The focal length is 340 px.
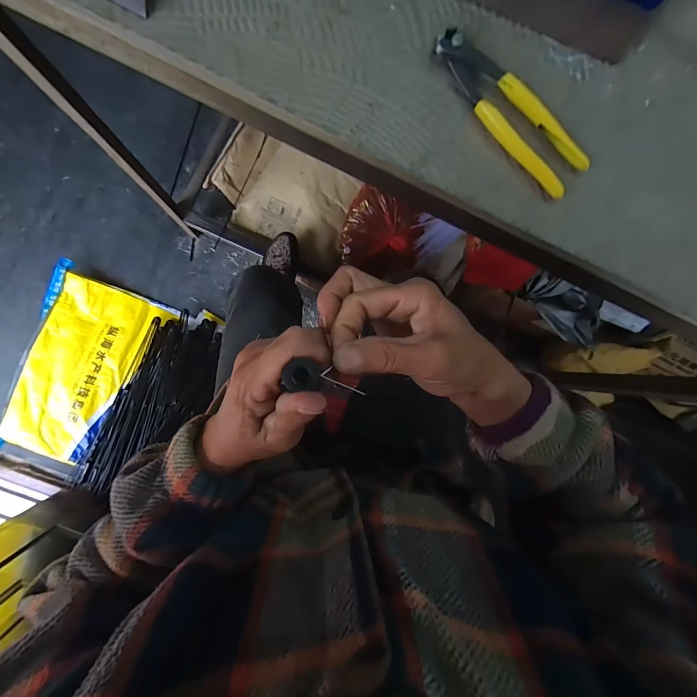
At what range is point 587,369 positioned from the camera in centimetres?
92.8

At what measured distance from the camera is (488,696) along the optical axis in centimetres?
14.2

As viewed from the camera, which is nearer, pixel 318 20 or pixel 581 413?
pixel 581 413

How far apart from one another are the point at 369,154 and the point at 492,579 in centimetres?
32.1

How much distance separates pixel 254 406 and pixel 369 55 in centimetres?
30.4

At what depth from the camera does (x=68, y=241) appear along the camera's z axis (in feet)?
3.356

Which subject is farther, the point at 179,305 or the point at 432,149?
the point at 179,305

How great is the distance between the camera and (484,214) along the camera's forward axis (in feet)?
0.982

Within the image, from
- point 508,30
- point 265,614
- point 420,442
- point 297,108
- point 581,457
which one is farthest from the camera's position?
point 420,442

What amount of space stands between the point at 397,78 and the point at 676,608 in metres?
0.410

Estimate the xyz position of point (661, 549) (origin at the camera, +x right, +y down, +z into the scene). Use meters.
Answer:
(0.192, 0.124, 0.208)

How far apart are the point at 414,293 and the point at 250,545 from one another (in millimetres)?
204

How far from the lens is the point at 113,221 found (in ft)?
3.313

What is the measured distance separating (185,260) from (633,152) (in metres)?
1.054

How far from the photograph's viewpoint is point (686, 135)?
0.332m

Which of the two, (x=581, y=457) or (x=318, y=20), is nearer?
(x=581, y=457)

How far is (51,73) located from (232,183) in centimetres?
63.5

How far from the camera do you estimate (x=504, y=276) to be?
29.81 inches

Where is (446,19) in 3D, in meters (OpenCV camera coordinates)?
(0.085, -0.286, 0.294)

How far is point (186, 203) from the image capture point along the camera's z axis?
903 mm

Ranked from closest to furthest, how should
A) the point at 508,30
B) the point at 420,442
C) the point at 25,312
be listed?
the point at 508,30 → the point at 420,442 → the point at 25,312

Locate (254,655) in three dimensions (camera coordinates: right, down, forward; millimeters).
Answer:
(-46, 150, 165)

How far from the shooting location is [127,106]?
1.014m
